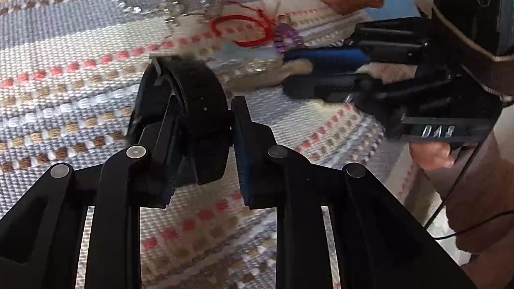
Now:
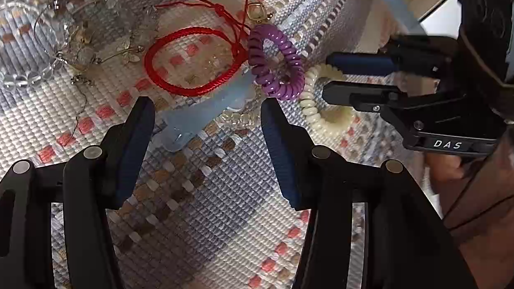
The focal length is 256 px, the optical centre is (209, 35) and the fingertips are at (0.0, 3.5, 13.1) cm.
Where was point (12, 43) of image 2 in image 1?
out of view
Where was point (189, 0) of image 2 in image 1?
[243, 4]
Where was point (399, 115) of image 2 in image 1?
[379, 103]
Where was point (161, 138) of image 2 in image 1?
[213, 63]
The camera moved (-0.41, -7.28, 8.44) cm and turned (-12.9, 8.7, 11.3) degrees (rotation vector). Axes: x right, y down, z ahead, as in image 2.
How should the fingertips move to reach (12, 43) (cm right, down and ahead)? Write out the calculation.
Same point in image 1: out of view, so can't triangulate
Estimated depth ≈ 11.3 cm
Right of the camera ≈ -11.1 cm
Down from the camera ≈ 0.4 cm
Offset = (right, down, depth) - fingertips = (-11.1, 0.4, 11.3) - (0.0, 3.5, 13.1) = (-11.1, -3.1, -1.8) cm
Would closing now pinch that exact spot? no
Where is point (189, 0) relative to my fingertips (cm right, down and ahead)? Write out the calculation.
Same point in image 1: (243, 4)
Lens distortion: small
With the camera's turn undone = (243, 4) rotated by (12.9, -8.7, -11.3) degrees = (192, -59)
Parallax in y = -59 - 0 = -59 px
Pixels from centre = -59 - 35 = -94 px
Depth = (focal length · move down - pixels from centre · move ahead) / parallax = (256 · (-7.28) - (-94) · 8.44) / (-59) = (-1863.68 - (-793.36)) / (-59) = -1070.32 / (-59) = 18.1 cm
Right of the camera = (x - centre x) · depth / focal length = (189 - 209) · 18.1 / 256 = -1.4 cm
Down from the camera = (y - centre y) · depth / focal length = (0 - 35) · 18.1 / 256 = -2.5 cm
Offset = (right, down, depth) - fingertips = (-1.4, -2.5, 18.1) - (0.0, 3.5, 13.1) = (-1.4, -6.0, 5.0) cm
Would closing now pinch that exact spot? no
